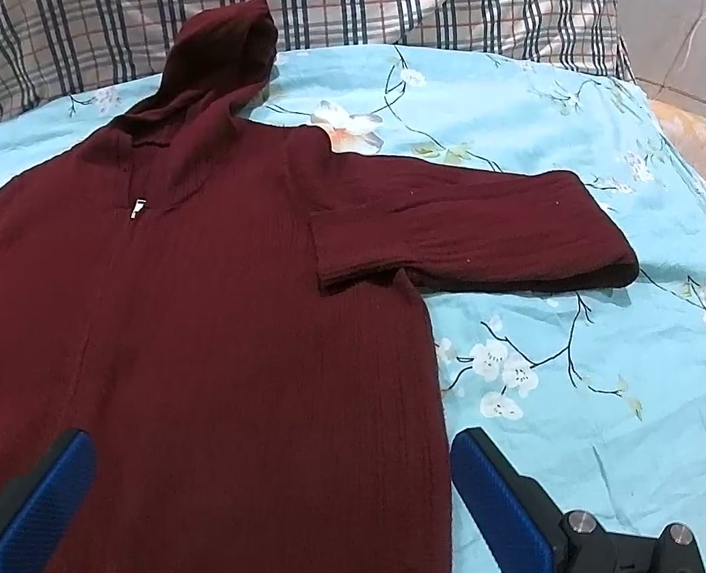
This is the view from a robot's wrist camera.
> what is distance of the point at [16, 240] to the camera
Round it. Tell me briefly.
From the lens, the point at [16, 240] is about 30 cm away.
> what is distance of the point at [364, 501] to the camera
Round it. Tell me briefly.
From the lens, the point at [364, 501] is about 18 cm away.
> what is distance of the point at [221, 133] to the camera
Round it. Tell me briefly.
From the lens, the point at [221, 133] is about 39 cm away.
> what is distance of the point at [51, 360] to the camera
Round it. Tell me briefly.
From the lens, the point at [51, 360] is about 22 cm away.
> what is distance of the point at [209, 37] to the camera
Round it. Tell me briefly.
From the lens, the point at [209, 37] is about 38 cm away.
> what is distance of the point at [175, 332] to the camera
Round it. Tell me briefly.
From the lens, the point at [175, 332] is about 25 cm away.
